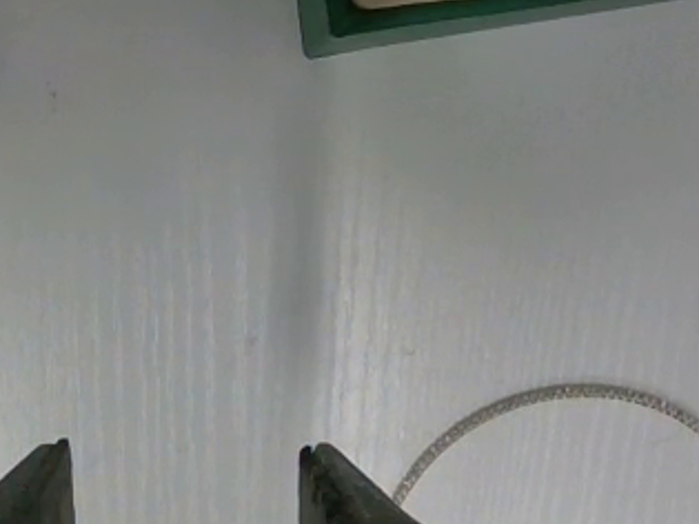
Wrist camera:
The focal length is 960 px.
Now find how far pixel column 38, row 465 is from pixel column 123, row 267. In centimeters, please. Answer in JSON.
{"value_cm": 11.2}
Check whether pixel column 522, row 220 lies at a greater depth than pixel column 38, row 465. Answer in JSON.
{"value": true}
What's the distance to pixel column 544, row 267 from the camera position, in centimeters? Answer in JSON.
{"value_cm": 24.4}
How far from the camera would you say pixel column 553, row 522 is, in centimeters? Answer in JSON.
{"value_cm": 25.5}
